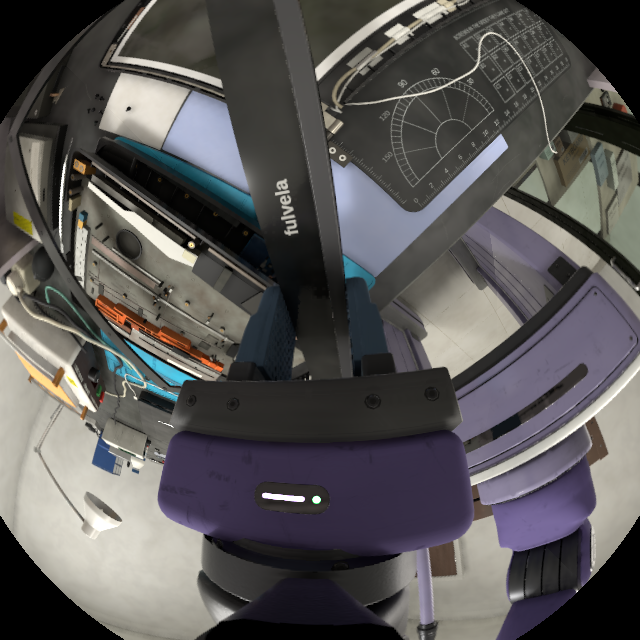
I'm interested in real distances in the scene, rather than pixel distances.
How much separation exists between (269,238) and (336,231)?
0.098 feet

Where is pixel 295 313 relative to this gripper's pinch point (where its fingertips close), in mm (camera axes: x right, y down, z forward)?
(-13, 4, -3)

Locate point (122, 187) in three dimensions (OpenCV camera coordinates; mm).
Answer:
(-145, -97, 99)

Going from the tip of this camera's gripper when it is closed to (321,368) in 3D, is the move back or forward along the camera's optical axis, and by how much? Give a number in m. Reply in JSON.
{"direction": "forward", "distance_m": 0.038}

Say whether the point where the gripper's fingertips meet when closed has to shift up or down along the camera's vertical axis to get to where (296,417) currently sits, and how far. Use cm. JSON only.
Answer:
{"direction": "down", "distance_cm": 3.5}

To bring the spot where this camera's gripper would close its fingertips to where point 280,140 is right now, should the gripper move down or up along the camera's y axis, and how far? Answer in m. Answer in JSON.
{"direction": "up", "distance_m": 0.059}

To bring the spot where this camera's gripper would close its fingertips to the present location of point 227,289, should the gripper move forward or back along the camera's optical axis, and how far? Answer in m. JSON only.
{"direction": "forward", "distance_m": 0.059}

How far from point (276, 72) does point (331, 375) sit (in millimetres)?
188

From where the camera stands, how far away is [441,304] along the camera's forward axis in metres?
1.24

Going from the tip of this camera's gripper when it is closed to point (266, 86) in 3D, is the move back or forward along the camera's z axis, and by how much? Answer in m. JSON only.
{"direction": "back", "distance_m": 0.084}

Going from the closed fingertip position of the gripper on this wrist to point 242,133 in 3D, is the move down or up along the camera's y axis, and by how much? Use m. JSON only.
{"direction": "up", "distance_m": 0.062}

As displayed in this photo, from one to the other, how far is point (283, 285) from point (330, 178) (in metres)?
0.06

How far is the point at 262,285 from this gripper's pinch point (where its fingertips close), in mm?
60

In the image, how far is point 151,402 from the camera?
0.36 meters

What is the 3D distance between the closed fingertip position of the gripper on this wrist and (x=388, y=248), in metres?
0.11

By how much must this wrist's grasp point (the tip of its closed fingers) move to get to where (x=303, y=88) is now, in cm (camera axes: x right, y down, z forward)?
(-0.5, -7.1, -8.3)

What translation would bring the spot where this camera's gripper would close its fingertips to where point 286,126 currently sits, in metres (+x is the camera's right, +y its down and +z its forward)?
(-0.011, -0.062, -0.071)

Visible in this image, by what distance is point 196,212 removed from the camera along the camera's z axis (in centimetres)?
15.3

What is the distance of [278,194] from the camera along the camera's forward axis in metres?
0.08

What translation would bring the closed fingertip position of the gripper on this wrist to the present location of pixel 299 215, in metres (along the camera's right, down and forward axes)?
(-0.008, -0.036, -0.044)
